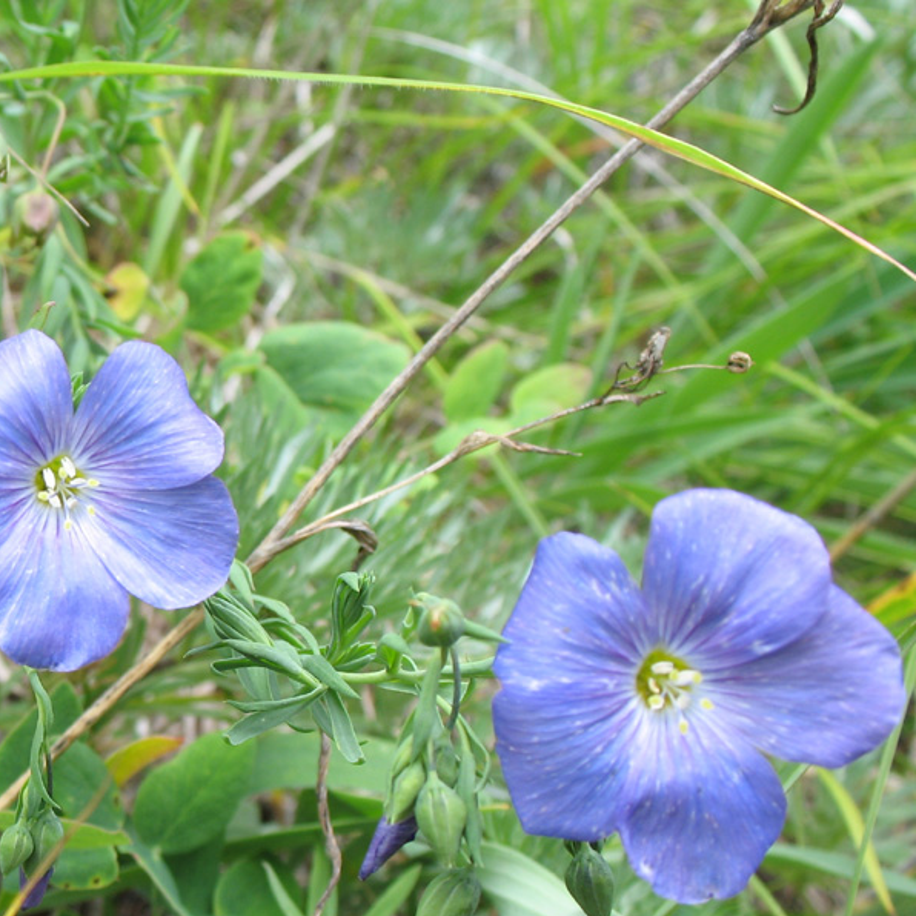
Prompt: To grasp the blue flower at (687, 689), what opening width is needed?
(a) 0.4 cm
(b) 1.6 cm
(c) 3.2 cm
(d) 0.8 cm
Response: c

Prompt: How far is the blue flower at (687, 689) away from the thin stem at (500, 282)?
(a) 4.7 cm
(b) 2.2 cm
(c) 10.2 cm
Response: a

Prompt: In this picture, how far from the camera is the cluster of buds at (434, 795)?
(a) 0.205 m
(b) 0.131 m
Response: b

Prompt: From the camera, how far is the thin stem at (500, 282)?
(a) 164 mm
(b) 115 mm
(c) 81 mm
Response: a

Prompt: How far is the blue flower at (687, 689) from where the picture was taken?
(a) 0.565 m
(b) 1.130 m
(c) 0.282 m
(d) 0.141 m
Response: d

